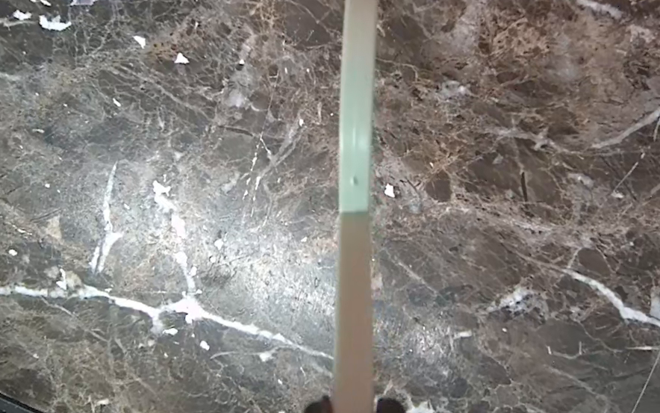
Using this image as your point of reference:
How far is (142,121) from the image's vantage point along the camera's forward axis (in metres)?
0.320

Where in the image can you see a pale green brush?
[356, 111]

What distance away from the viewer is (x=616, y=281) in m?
0.298

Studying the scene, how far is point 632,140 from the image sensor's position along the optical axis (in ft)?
0.911

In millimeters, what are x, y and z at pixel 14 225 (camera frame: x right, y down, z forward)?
(-212, 10, 351)

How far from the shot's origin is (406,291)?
31.9 cm

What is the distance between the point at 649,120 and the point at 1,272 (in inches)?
16.65

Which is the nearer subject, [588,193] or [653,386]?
[588,193]

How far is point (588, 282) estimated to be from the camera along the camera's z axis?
301mm

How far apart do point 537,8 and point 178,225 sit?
9.88 inches

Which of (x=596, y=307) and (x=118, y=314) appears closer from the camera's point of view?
(x=596, y=307)

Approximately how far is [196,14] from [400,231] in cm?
17.6

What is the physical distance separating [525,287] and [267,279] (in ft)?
0.524

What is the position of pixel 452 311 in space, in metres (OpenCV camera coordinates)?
(0.077, 0.059, 0.318)

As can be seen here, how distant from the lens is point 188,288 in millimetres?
342

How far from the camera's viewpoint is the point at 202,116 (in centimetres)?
31.3

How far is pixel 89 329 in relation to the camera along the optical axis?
1.181 feet

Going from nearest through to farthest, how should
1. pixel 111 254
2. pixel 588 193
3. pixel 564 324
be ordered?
1. pixel 588 193
2. pixel 564 324
3. pixel 111 254
